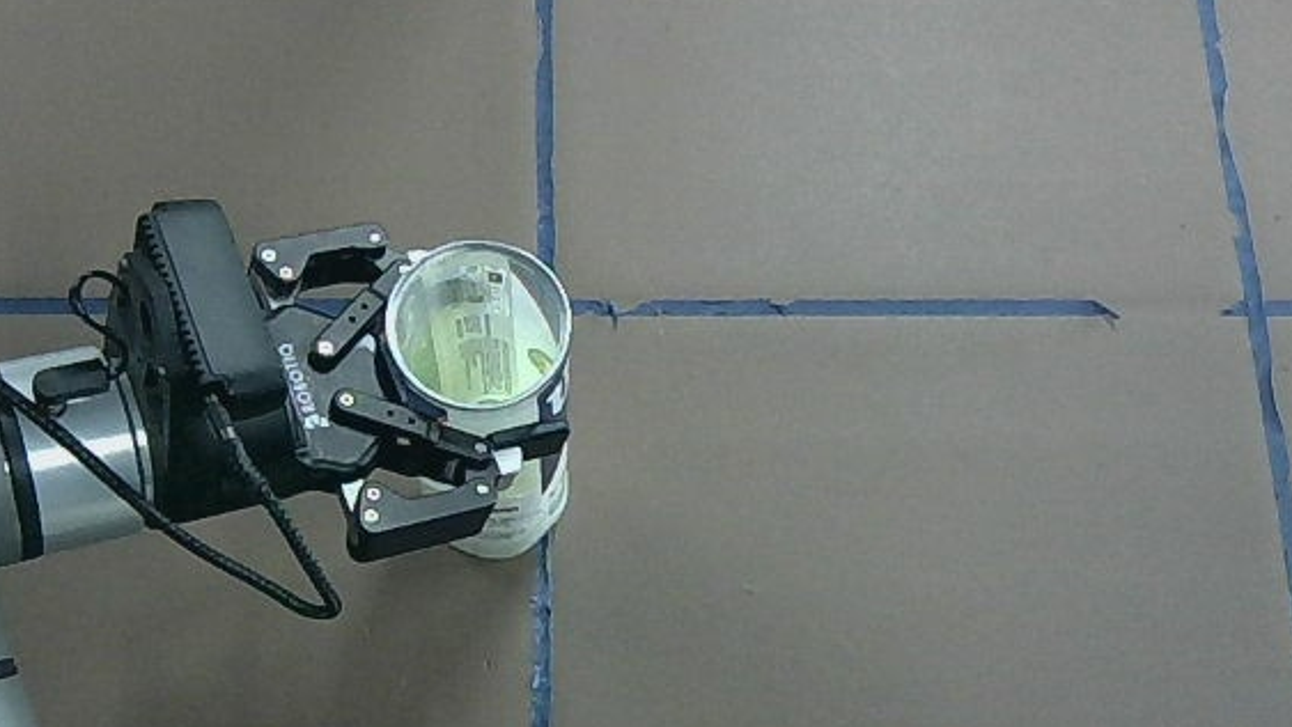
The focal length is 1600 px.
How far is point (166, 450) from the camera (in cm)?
58.4
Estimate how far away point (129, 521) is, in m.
0.608
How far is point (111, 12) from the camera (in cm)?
97.0
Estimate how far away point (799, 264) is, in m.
0.904
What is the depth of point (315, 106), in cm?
94.0
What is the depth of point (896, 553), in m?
0.850
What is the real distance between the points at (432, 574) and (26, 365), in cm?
29.7
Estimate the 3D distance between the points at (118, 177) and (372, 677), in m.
0.338
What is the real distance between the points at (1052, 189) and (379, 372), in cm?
46.3
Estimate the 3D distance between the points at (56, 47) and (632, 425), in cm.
41.7
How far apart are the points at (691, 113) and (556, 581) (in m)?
0.297
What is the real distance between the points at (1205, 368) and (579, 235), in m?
0.357
